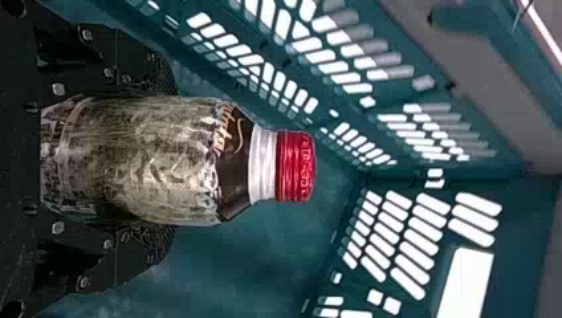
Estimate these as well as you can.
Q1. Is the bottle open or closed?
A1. Closed, cap on

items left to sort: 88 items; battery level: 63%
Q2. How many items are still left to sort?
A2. There are 88 items left to sort.

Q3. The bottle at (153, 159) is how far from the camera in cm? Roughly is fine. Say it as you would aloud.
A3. Thirteen centimetres

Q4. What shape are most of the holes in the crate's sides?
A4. Most of them are elongated slots.

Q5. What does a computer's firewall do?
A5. It filters network traffic to block unwanted connections.

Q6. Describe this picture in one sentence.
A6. A dark gripper holds a bottle with a red cap inside a teal plastic crate with slotted walls.

